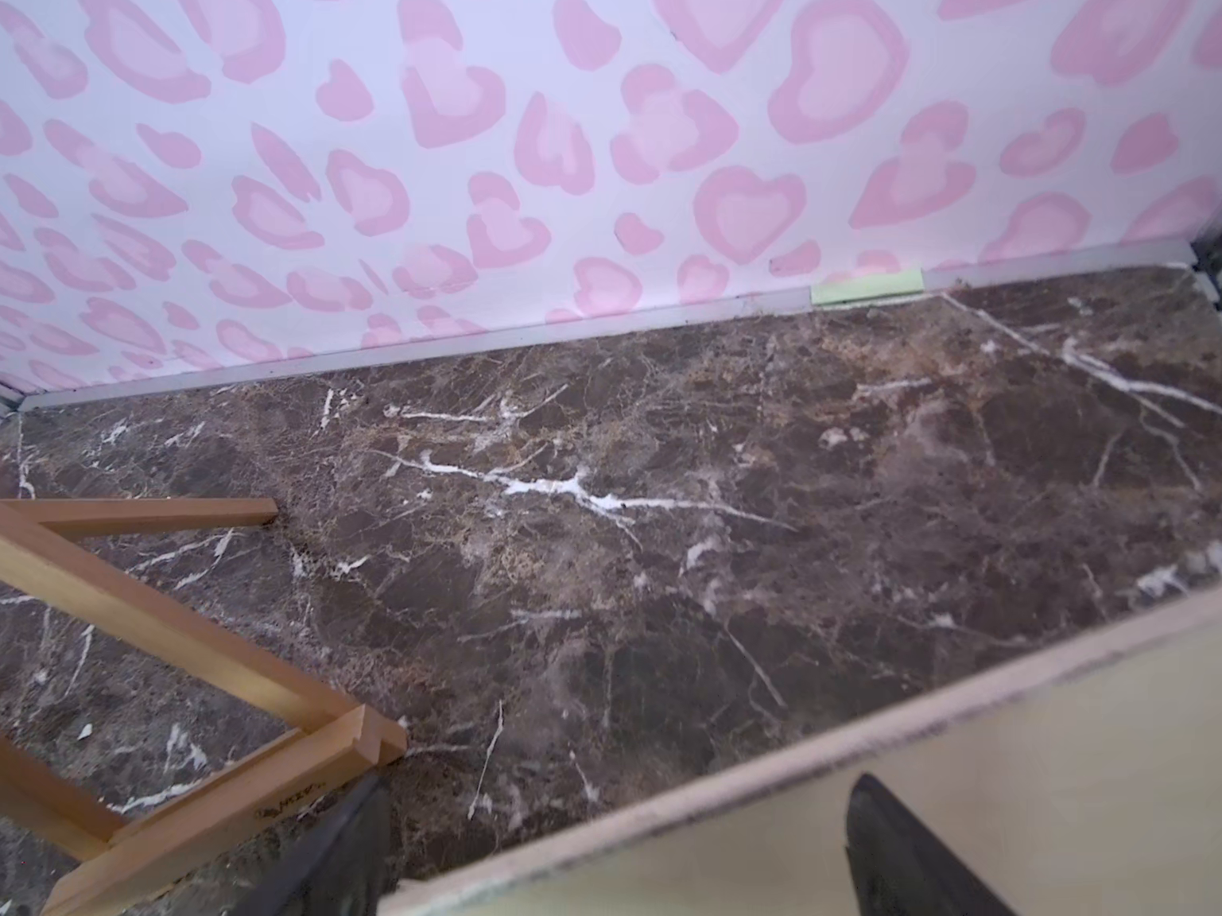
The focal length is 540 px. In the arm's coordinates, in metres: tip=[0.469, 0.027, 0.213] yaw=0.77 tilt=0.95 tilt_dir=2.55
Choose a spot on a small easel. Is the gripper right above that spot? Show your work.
Small easel: pixel (144, 844)
Going straight down, the gripper lands at: (729, 731)
Error right in the picture: about -0.300 m
Error up in the picture: about -0.052 m
Picture right, in the arm's axes = (cos(yaw), sin(yaw)) = (cos(0.77), sin(0.77)) = (0.718, 0.696)
Picture up, in the arm's axes = (-sin(yaw), cos(yaw)) = (-0.696, 0.718)
Move = error right * picture right + error up * picture up = -0.300 * (0.718, 0.696) + (-0.052) * (-0.696, 0.718) = (-0.179, -0.246) m
Goal = tip + move = (0.469, 0.027) + (-0.179, -0.246) = (0.290, -0.219) m
Length of the move = sqrt((-0.179)^2 + (-0.246)^2) = 0.304 m
Lined up (within 0.02 m)? 0.304 >= 0.02, so no
